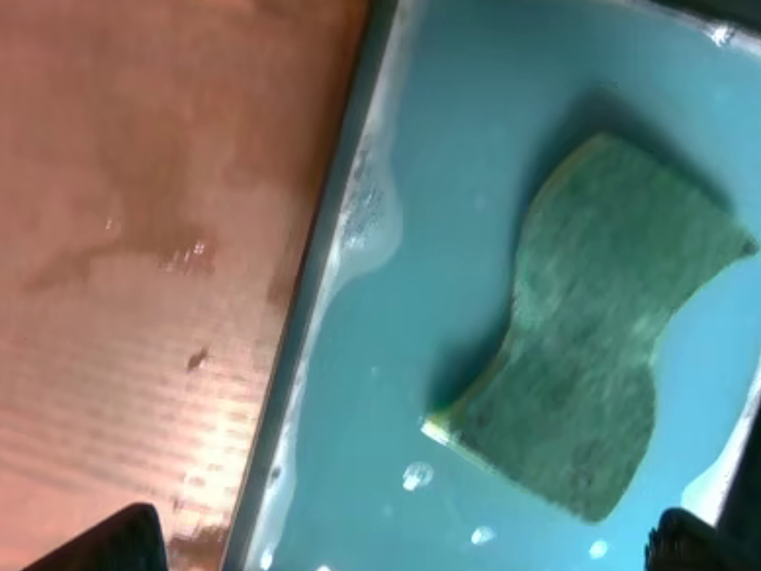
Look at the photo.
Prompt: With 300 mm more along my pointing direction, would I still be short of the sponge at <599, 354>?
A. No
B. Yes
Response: A

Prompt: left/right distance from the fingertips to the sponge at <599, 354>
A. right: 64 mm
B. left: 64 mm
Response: A

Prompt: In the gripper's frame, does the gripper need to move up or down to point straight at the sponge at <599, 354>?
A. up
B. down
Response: B

